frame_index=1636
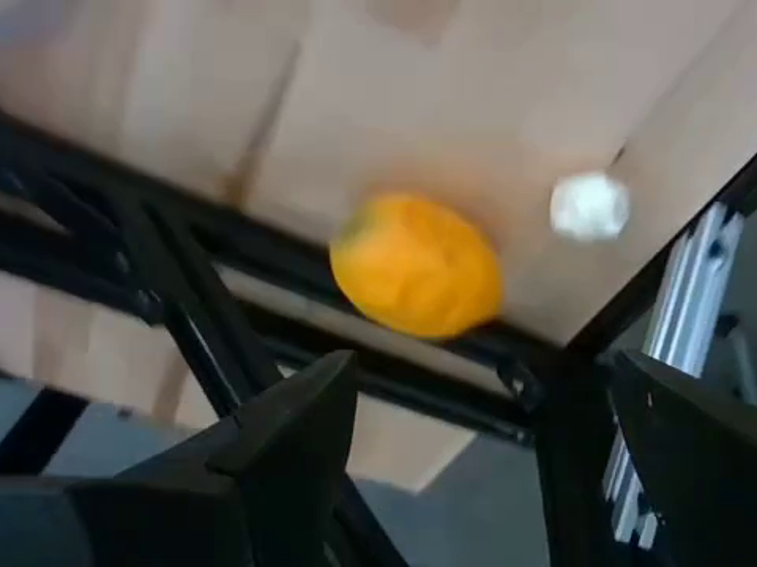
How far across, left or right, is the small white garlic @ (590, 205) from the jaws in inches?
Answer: Right by 2.0 inches.
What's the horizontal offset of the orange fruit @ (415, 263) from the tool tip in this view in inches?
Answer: Left by 0.9 inches.
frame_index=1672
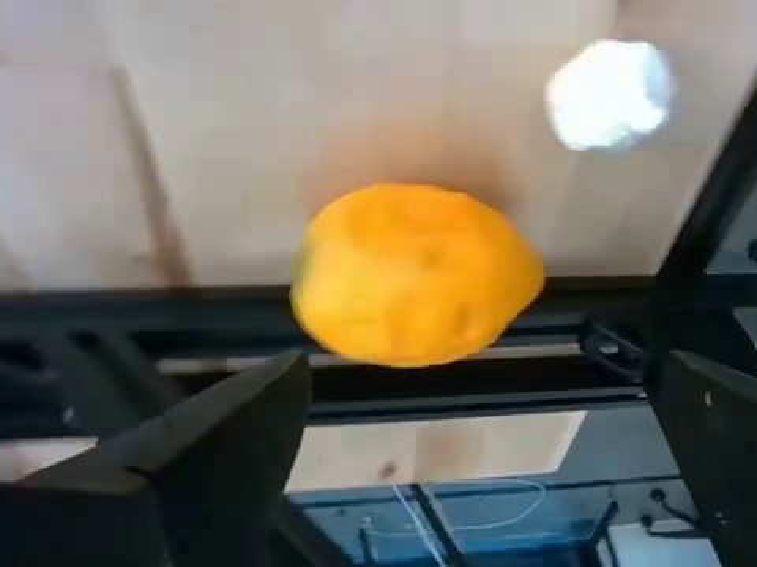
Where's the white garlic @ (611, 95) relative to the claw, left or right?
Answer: Right.
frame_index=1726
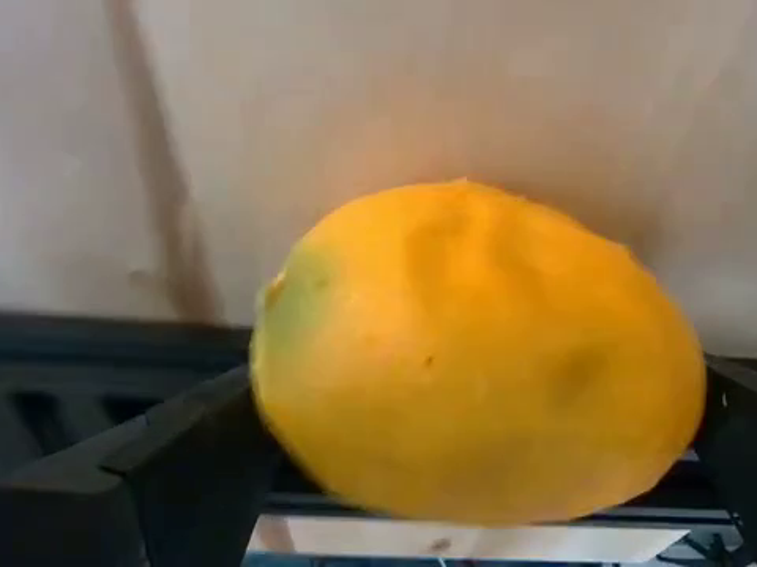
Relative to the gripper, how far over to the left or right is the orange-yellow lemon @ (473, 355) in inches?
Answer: Left by 0.2 inches.
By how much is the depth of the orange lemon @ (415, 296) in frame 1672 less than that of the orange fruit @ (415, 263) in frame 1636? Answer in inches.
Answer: 2.3 inches.
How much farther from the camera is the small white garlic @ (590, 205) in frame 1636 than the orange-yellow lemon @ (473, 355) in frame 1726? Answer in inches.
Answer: 5.6 inches.
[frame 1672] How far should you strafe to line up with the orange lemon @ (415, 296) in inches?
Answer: Left by 0.7 inches.
